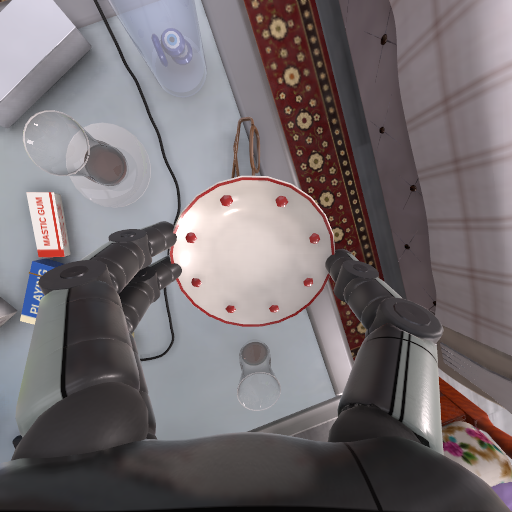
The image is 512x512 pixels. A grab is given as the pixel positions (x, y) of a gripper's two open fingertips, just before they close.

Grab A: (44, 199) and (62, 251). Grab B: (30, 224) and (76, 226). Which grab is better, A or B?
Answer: B

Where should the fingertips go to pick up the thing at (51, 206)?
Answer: [[28, 224], [78, 227]]

